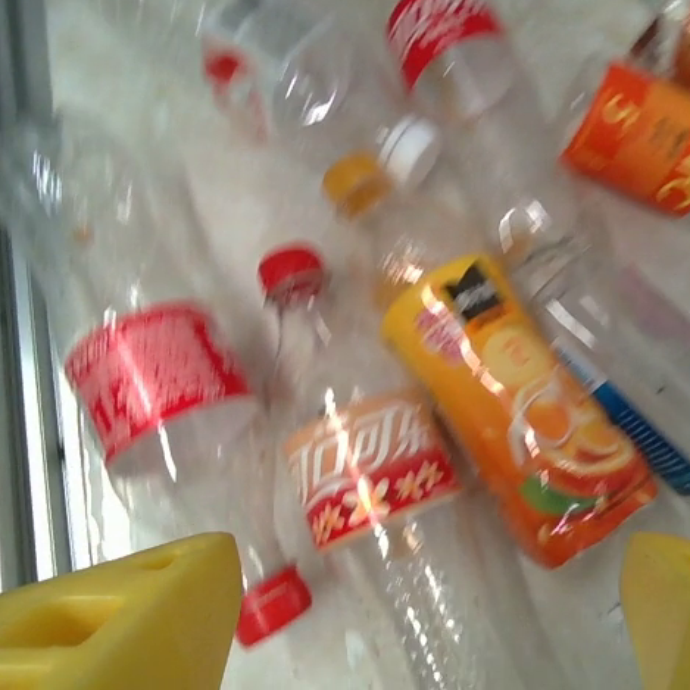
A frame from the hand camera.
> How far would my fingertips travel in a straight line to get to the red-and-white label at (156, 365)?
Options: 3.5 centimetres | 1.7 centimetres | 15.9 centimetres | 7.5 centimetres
15.9 centimetres
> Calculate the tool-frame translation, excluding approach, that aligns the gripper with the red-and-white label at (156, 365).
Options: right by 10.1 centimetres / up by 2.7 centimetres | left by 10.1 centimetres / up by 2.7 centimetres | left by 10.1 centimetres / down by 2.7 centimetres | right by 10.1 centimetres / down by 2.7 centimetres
left by 10.1 centimetres / down by 2.7 centimetres
